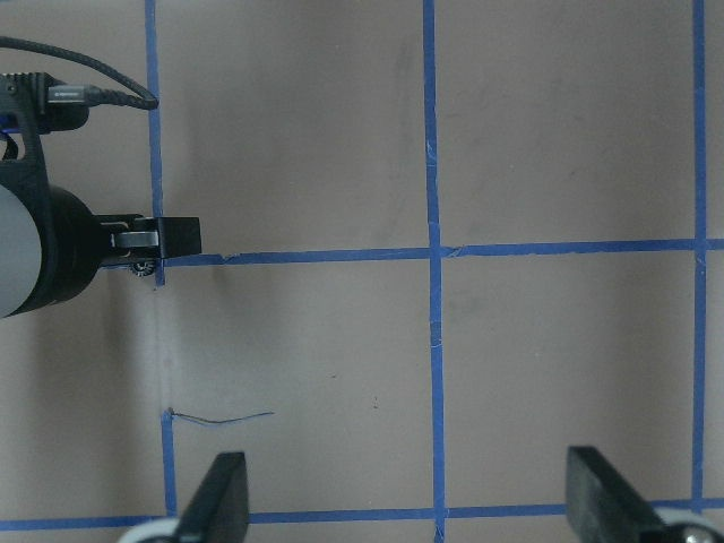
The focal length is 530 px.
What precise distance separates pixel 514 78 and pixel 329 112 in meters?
0.164

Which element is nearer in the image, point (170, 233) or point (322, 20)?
point (170, 233)

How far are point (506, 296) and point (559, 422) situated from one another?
0.126 meters

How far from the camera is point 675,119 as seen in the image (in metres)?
0.463

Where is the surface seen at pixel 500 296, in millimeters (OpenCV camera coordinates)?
(122, 23, 473)

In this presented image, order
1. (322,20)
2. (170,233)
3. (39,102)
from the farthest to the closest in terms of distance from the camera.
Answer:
(322,20) > (170,233) > (39,102)

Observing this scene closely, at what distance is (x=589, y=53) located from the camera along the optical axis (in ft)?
1.508

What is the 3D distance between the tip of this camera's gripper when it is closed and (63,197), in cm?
26.0

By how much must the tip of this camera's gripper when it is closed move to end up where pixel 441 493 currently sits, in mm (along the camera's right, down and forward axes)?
(60, 147, 325)

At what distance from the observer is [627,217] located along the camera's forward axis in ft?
1.537

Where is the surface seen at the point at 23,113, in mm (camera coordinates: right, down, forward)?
(-186, -86, 285)

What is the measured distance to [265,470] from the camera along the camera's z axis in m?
0.483

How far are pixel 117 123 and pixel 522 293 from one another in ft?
1.278

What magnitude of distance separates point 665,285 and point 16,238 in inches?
19.45

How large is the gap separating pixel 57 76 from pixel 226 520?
47.1cm

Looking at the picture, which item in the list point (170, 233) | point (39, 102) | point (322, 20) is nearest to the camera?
point (39, 102)

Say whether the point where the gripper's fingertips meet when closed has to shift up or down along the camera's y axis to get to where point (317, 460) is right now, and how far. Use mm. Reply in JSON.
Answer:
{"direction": "down", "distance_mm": 116}

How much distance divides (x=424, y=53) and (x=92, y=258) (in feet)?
1.039

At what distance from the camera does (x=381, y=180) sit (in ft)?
1.530

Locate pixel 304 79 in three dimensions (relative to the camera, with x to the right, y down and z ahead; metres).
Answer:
(-0.052, -0.168, 0.461)

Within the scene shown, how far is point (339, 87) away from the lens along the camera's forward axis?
46.1cm

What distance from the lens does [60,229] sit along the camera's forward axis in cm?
28.9

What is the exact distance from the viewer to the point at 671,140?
46.4cm

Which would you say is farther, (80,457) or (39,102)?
(80,457)

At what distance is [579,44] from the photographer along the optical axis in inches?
18.07

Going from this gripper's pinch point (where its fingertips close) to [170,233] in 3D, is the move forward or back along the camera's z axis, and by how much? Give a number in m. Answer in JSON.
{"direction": "forward", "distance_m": 0.191}
